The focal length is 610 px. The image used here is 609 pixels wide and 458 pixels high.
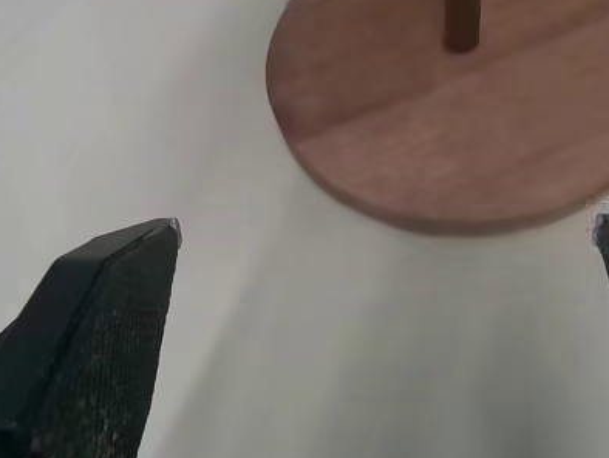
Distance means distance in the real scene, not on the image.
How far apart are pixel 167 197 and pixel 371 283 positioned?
0.08m

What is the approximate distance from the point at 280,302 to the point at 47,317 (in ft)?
0.39

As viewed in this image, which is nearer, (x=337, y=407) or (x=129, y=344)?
(x=129, y=344)

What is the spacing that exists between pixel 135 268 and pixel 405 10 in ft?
0.53

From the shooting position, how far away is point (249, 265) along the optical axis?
7.61 inches

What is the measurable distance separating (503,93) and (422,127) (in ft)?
0.09

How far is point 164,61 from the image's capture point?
24.5cm

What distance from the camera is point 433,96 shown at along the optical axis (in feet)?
0.63

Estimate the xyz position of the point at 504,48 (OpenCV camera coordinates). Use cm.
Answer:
(6.6, -5.9, 19.3)

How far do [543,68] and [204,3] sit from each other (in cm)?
14.3

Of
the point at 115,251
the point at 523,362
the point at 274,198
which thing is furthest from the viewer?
the point at 274,198

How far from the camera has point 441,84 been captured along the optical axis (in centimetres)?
19.3

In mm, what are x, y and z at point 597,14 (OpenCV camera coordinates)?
(97, -71, 191)

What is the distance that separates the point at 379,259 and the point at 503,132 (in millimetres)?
54

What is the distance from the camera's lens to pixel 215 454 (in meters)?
0.17

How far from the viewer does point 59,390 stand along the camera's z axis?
0.211 ft

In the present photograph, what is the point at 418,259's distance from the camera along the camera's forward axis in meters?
0.18

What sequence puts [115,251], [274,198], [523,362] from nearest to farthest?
[115,251] < [523,362] < [274,198]

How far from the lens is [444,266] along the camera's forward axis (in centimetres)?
17.8

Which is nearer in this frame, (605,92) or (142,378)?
(142,378)

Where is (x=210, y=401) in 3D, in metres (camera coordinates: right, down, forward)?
(-0.025, 0.047, 0.174)

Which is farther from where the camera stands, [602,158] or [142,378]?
[602,158]

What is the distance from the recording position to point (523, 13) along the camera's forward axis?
198 millimetres
